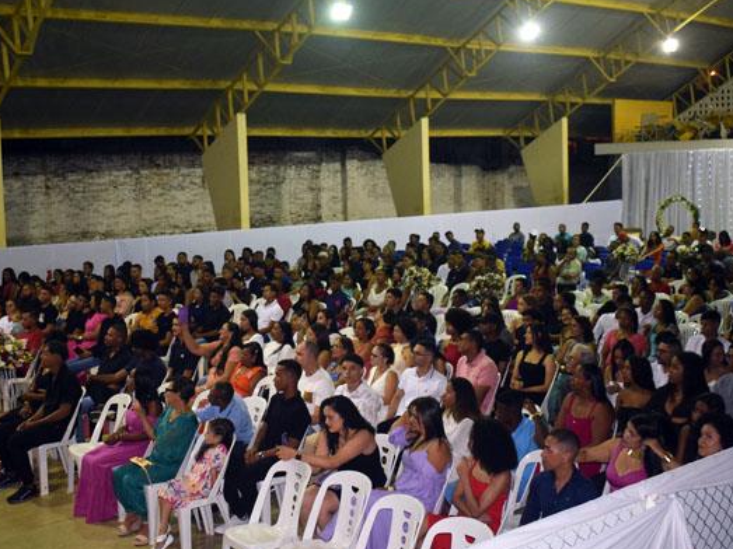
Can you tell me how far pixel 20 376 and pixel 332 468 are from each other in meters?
5.10

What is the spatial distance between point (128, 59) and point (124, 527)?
11649 mm

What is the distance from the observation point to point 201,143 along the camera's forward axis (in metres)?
19.3

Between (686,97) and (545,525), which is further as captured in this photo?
(686,97)

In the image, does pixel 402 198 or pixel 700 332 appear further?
pixel 402 198

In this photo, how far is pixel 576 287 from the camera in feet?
39.9

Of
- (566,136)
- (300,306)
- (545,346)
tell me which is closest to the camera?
(545,346)

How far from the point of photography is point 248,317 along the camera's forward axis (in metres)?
8.18

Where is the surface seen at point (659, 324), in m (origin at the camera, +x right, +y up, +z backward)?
(2.42, -0.41, -7.25)

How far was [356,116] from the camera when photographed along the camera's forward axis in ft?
68.2

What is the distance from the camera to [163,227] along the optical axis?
1984cm

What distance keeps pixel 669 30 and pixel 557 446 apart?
19.4 metres

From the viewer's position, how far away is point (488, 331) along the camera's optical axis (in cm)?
704

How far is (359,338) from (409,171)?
1380cm

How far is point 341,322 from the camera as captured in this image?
32.6 feet

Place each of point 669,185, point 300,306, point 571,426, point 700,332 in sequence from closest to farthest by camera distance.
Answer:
point 571,426
point 700,332
point 300,306
point 669,185

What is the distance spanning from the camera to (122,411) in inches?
248

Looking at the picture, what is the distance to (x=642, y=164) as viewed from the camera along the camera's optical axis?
65.6ft

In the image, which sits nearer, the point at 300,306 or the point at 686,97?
the point at 300,306

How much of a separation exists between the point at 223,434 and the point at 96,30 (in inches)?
428

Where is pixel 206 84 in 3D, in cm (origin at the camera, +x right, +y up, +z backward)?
(-317, 376, -1709)

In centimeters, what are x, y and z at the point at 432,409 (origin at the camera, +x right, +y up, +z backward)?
(35, -72, -466)

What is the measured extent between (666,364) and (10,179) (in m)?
15.2
